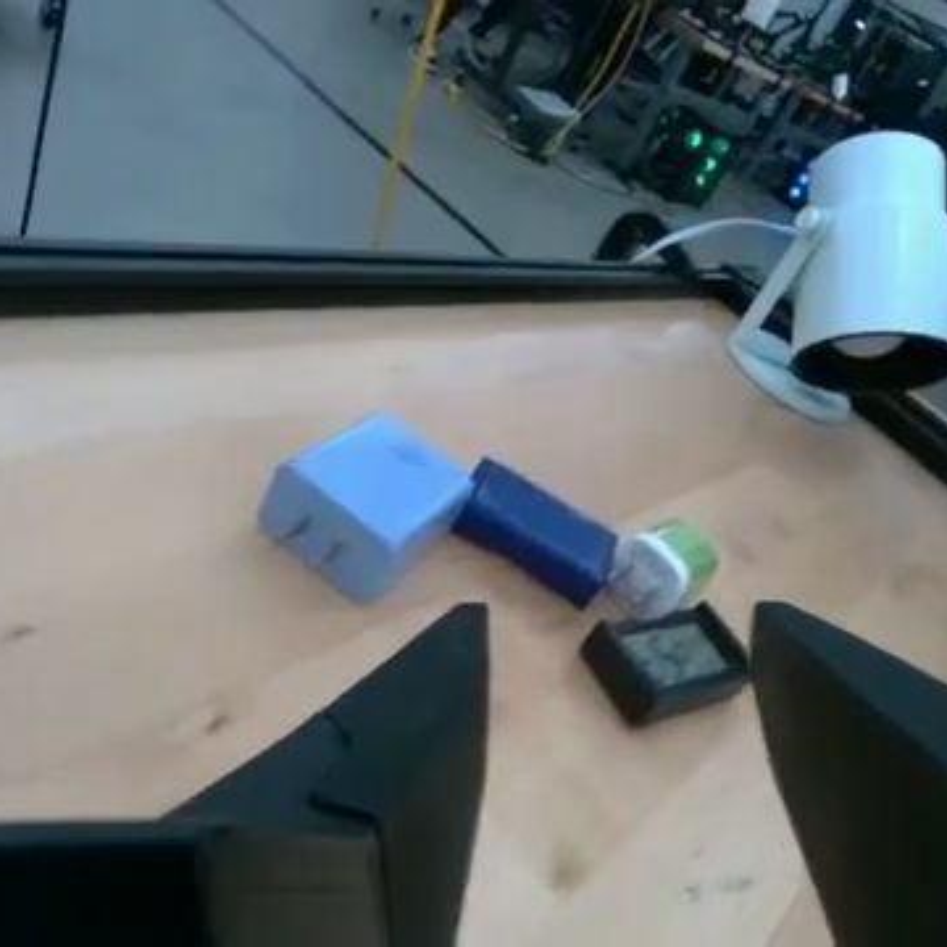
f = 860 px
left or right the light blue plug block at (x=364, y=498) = left
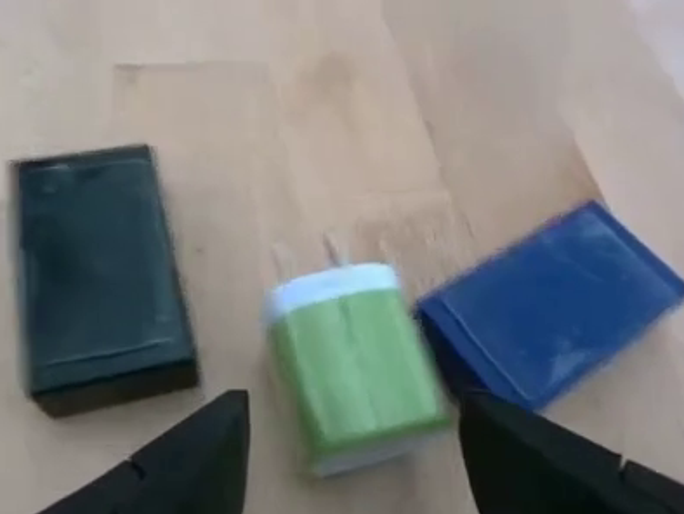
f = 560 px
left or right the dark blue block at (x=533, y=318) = right
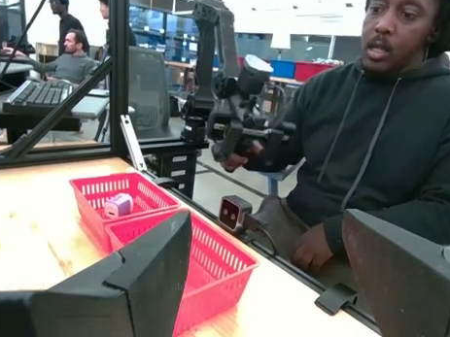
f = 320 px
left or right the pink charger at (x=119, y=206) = left
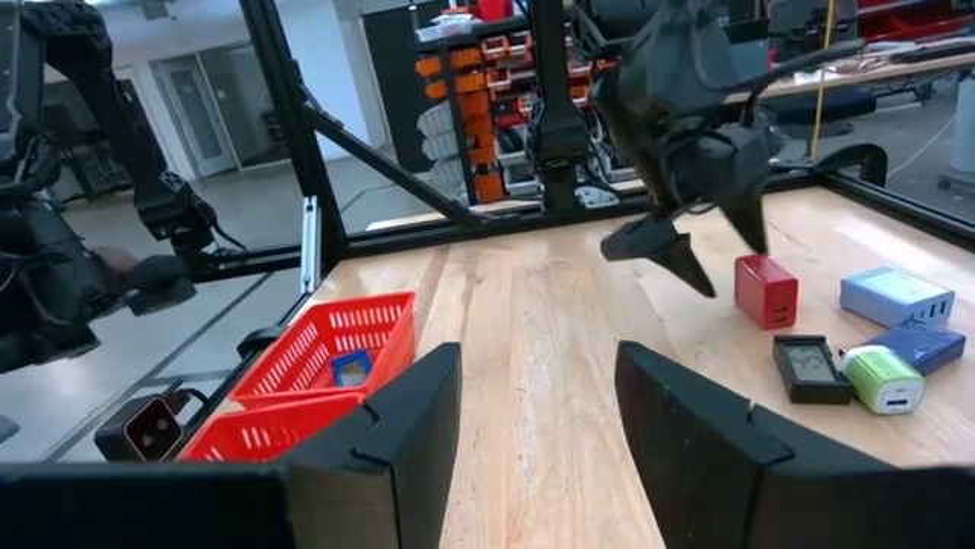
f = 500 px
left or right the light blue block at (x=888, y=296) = right
